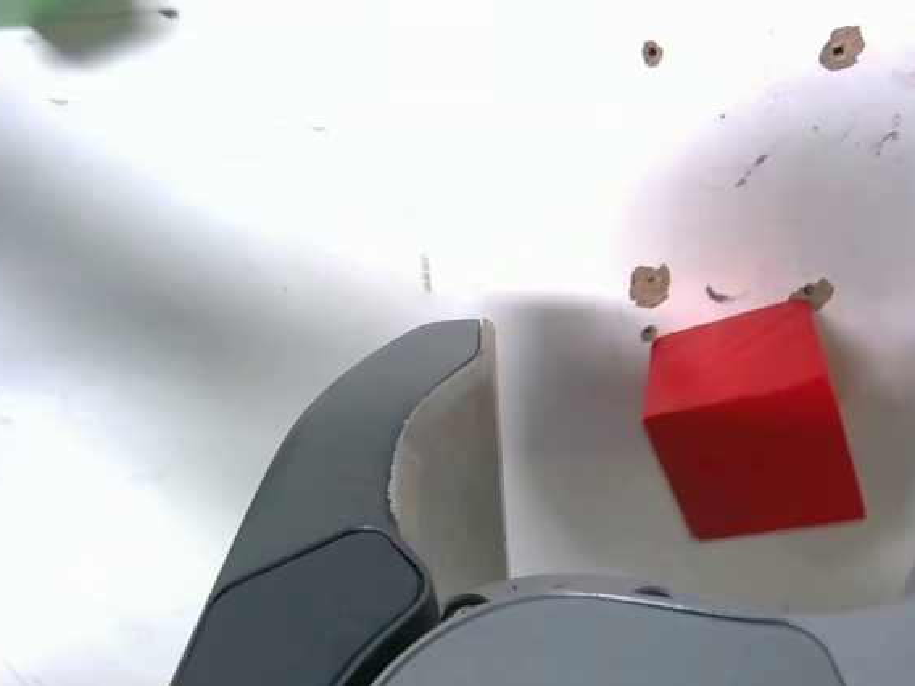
Does the red cube at [741, 414] fit in 2 centimeters of space side to side? Yes or no? No
